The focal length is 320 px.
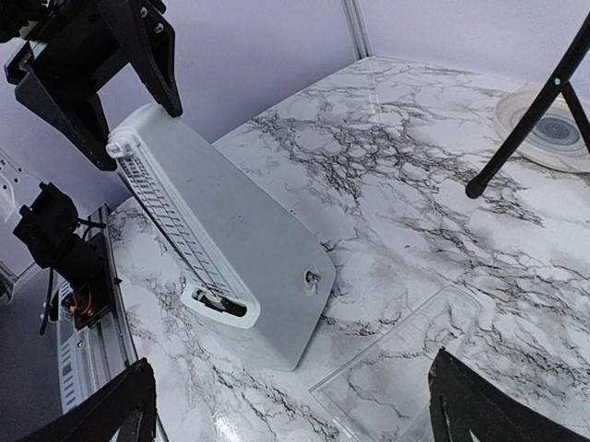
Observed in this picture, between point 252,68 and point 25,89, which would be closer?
point 25,89

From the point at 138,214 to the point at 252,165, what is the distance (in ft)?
0.697

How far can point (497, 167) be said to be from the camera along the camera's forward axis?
0.248 m

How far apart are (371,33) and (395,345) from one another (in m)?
0.751

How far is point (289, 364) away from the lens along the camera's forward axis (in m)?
0.225

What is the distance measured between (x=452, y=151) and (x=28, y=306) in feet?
2.370

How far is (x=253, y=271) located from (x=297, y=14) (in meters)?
0.665

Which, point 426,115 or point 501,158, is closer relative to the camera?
point 501,158

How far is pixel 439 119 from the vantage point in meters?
0.418

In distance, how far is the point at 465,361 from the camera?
19.1 centimetres

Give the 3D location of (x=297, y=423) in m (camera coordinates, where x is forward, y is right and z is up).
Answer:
(0.201, 0.007, -0.150)

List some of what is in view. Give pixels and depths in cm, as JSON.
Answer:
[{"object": "metronome", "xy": [241, 231], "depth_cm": 19.2}]

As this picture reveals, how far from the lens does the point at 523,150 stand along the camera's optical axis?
11.79 inches

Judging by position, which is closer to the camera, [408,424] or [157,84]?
[157,84]

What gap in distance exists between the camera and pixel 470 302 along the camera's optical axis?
22.2 cm

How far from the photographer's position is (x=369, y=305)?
0.255m

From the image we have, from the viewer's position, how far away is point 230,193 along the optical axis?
187 millimetres

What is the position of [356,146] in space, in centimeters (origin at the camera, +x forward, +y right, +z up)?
(43.0, 9.6, 10.1)
